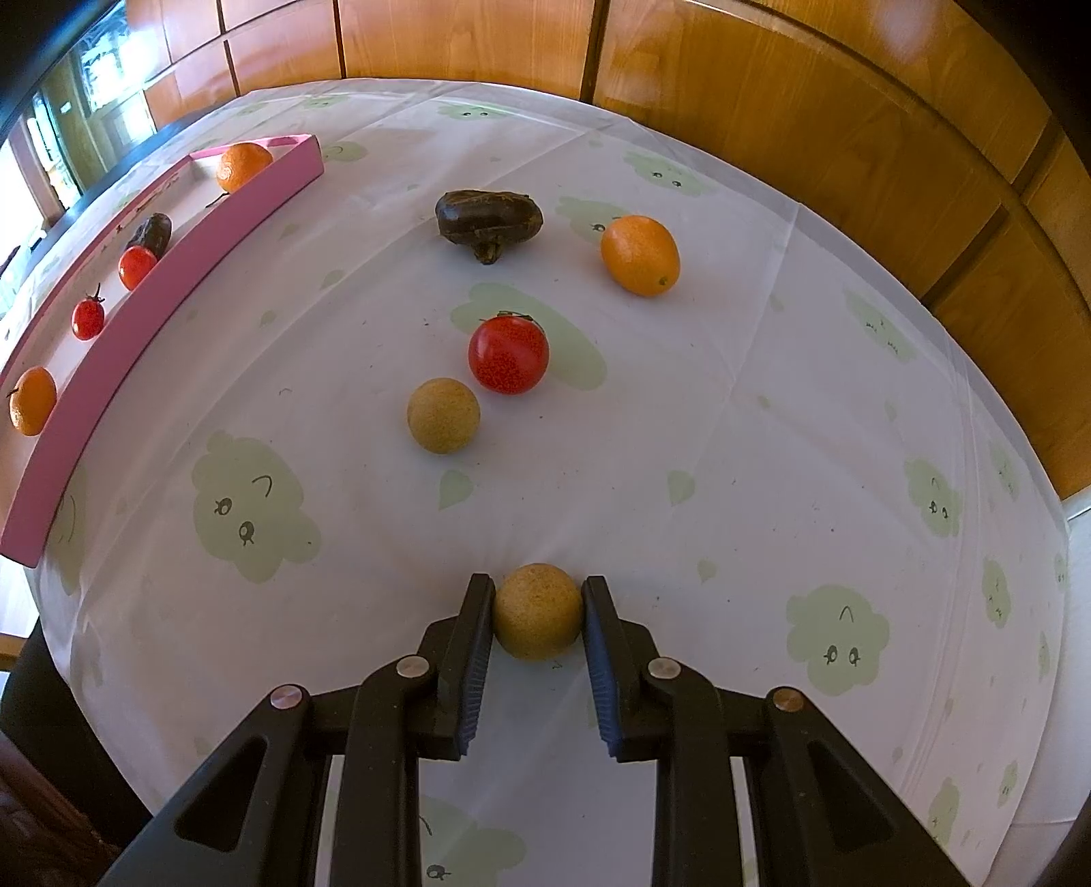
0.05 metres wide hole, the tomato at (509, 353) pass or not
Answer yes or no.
yes
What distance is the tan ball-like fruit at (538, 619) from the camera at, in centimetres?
Roughly 10.3 centimetres.
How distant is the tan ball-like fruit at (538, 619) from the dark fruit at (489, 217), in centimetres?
It comes to 15.2 centimetres.
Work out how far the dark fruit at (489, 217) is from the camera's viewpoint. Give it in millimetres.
Looks like 149 millimetres.
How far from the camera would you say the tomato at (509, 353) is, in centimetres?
13.3 centimetres or so.
